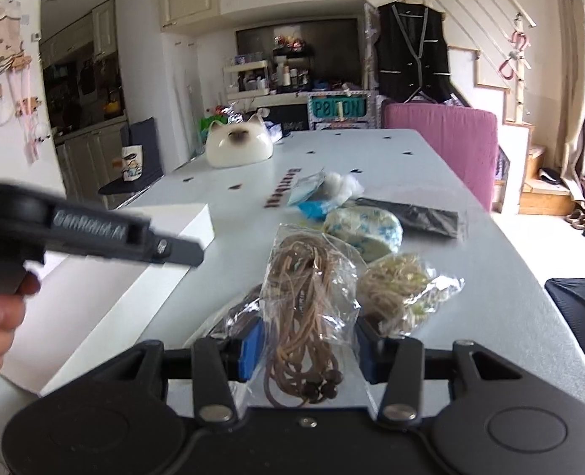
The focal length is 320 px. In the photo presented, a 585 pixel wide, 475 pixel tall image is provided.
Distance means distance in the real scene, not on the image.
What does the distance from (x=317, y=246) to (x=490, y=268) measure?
233 millimetres

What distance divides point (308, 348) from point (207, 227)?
29.4cm

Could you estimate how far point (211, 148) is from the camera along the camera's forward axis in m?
0.753

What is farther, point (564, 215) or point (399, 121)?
point (564, 215)

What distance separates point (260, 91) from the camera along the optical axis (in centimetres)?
198.0

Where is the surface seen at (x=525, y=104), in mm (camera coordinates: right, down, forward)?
(1706, -1006, 1688)

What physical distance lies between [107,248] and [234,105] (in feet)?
7.219

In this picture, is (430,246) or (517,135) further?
(517,135)

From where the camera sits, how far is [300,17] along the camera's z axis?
6.318ft

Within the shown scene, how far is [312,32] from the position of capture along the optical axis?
1.997m

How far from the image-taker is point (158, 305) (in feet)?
0.961

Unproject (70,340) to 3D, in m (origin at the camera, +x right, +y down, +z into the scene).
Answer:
(-0.233, 0.104, 0.253)

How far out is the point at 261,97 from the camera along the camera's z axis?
1997 mm

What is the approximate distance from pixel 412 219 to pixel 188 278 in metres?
0.296

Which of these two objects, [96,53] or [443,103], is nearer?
[443,103]

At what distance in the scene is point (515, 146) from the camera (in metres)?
1.694

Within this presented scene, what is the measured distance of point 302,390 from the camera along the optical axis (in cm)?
13.3
